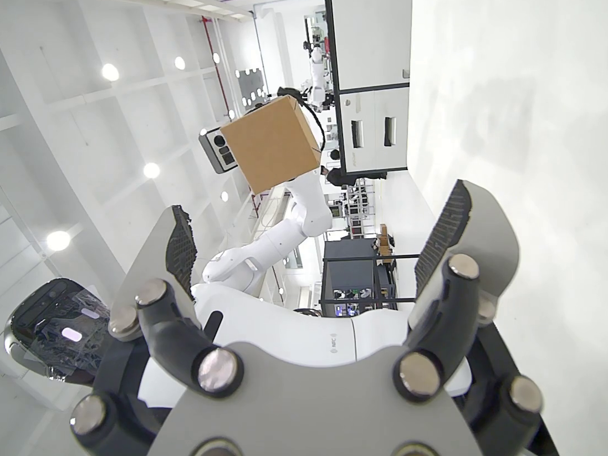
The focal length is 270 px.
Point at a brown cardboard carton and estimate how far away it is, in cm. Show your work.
Position in the image: (271, 150)
Opposite edges: (256, 109), (291, 179)
Span in the image = sqrt((291 - 256)**2 + (179 - 109)**2) = 78 px
True span ~ 8.0 cm
Distance from the camera = focal length * true span / span in the image = 270 * 8.0 / 78 = 27.7 cm
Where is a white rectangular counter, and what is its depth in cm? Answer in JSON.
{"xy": [562, 129], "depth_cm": 22.5}
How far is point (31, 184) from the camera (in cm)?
274.3
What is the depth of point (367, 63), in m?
0.927
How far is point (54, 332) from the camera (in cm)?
44.9
